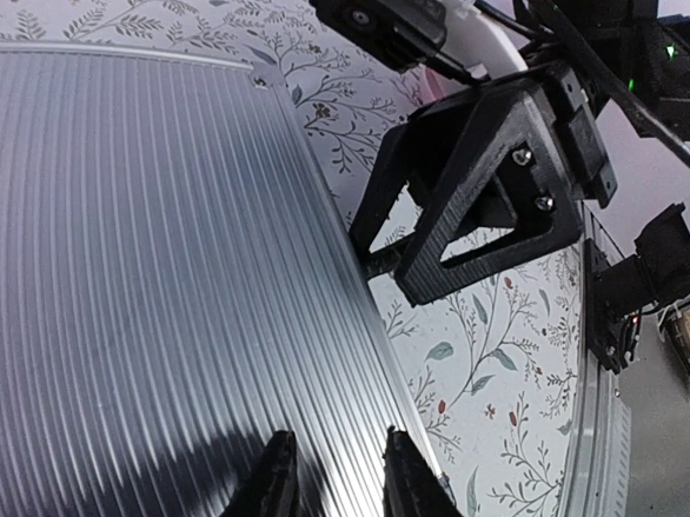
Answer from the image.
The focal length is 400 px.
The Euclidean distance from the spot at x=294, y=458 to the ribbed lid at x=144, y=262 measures 7 cm.
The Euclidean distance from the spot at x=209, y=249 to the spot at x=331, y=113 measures 21 cm.
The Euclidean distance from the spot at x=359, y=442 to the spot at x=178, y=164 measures 10 cm.
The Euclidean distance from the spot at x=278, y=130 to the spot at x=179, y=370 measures 10 cm.
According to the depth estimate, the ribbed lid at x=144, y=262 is 10 cm from the camera.
